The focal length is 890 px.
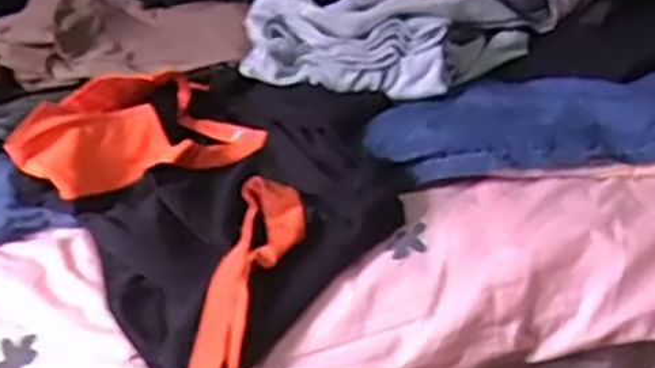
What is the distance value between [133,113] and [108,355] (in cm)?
20.6

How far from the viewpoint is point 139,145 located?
2.319 ft

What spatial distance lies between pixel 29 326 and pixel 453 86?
411 millimetres

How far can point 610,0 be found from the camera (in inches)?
32.88

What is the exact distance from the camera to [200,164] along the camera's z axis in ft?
2.324

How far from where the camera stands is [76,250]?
26.89 inches

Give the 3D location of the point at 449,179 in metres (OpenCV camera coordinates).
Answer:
(0.092, -0.003, 0.667)

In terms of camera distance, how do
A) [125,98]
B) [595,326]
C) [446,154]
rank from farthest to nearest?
1. [125,98]
2. [446,154]
3. [595,326]

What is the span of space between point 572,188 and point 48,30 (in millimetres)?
535

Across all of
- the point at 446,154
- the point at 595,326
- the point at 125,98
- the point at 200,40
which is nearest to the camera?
the point at 595,326

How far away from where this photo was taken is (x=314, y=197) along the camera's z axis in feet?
2.093

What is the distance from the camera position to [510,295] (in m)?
0.587

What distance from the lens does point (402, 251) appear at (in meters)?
0.621

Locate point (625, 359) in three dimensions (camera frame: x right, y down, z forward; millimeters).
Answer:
(211, 124, 614)

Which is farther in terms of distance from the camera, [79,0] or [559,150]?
[79,0]

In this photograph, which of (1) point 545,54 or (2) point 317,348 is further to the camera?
(1) point 545,54

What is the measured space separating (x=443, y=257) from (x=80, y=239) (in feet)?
0.935

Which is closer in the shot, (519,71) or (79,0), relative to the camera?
(519,71)

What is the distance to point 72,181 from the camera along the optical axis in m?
0.669

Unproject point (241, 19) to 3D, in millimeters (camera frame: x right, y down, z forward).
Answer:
(-90, -172, 934)

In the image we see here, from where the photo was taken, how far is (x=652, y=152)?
66.2 cm

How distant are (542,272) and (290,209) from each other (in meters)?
0.181

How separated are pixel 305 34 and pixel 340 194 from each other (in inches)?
9.03
